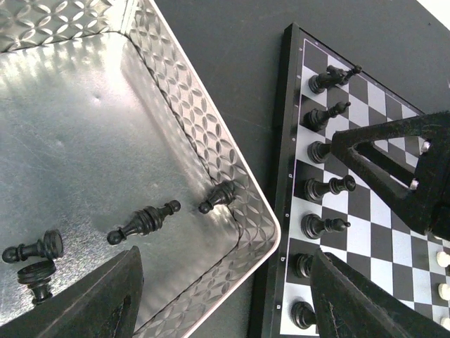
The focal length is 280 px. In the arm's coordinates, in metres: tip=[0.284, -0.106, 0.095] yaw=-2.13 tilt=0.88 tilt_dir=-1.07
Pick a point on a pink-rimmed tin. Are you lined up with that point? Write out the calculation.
Pink-rimmed tin: pixel (271, 232)
Going straight down, the gripper lands at: (156, 260)
Gap right in the picture ≈ 0.056 m
Gap up in the picture ≈ 0.016 m
Picture right, in the arm's axes = (cos(yaw), sin(yaw)) = (cos(-2.13), sin(-2.13)) = (-0.531, -0.848)
Picture up, in the arm's axes = (-sin(yaw), cos(yaw)) = (0.848, -0.531)
Move = gap right * picture right + gap up * picture up = 0.056 * (-0.531, -0.848) + 0.016 * (0.848, -0.531) = (-0.016, -0.056) m
New position = tip + move = (0.284, -0.106) + (-0.016, -0.056) = (0.268, -0.162) m
Length of the move = sqrt((-0.016)^2 + (-0.056)^2) = 0.058 m
Lined up (within 0.02 m)? 0.058 >= 0.02, so no
